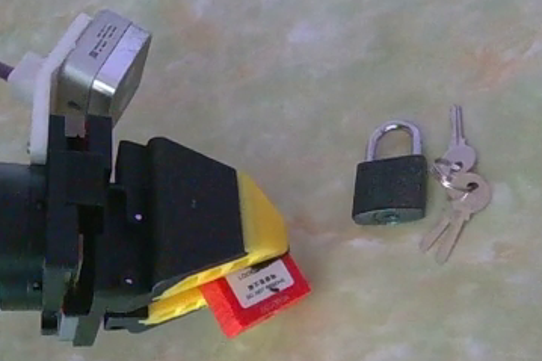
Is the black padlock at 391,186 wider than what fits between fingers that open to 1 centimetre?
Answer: Yes
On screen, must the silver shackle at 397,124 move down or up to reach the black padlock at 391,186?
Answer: Down
